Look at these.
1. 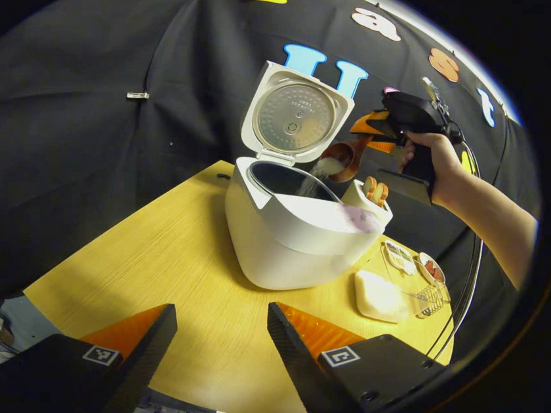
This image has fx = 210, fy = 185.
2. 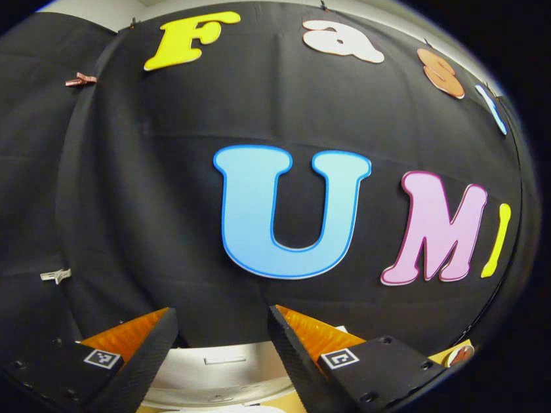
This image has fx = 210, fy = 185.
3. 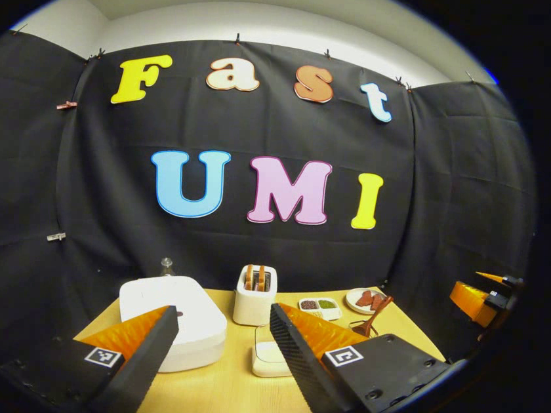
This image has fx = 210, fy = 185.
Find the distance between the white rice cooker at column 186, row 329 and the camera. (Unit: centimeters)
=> 32.1
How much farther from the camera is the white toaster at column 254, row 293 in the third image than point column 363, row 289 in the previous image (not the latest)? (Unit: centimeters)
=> 14.5
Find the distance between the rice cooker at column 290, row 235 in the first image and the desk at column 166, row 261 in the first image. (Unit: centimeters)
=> 22.1
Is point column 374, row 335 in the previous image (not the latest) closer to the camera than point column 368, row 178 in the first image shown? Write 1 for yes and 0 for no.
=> 1
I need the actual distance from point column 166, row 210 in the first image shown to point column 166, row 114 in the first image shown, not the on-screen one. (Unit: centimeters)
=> 53.3
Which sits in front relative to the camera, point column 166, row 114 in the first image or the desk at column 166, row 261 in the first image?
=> desk at column 166, row 261 in the first image
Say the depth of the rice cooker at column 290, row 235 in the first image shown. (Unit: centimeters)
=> 26.4
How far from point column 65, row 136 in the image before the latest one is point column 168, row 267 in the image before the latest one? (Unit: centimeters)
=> 56.1
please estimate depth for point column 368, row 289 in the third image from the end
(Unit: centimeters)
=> 41.3
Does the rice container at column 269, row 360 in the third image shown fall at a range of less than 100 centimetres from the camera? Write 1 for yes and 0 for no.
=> 1
